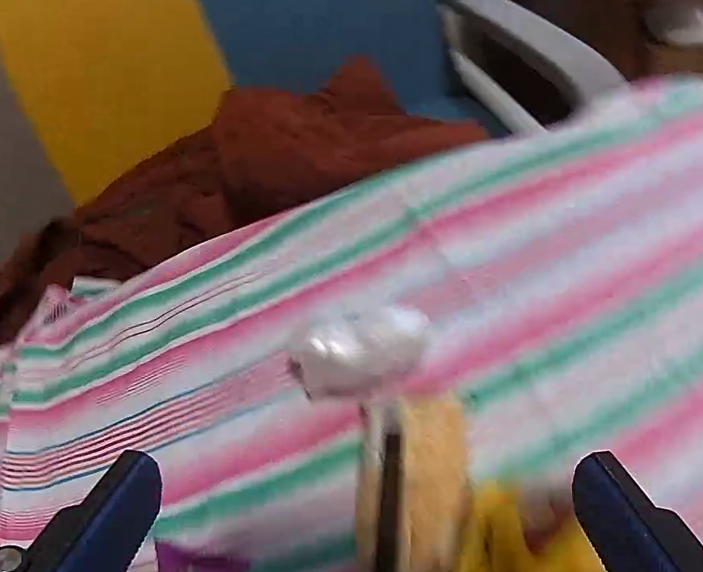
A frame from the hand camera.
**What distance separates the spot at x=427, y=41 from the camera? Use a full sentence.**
From the viewpoint of this photo, the spot at x=427, y=41 is 29.8 in away.

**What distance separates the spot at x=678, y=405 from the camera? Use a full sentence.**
From the viewpoint of this photo, the spot at x=678, y=405 is 7.8 in away.

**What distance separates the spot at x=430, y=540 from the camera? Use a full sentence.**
From the viewpoint of this photo, the spot at x=430, y=540 is 7.3 in away.

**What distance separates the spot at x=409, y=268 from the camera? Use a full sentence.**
From the viewpoint of this photo, the spot at x=409, y=268 is 12.0 in away.

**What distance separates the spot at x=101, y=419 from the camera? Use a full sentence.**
From the viewpoint of this photo, the spot at x=101, y=419 is 11.8 in away.

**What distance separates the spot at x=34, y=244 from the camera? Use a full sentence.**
From the viewpoint of this photo, the spot at x=34, y=244 is 22.5 in away.

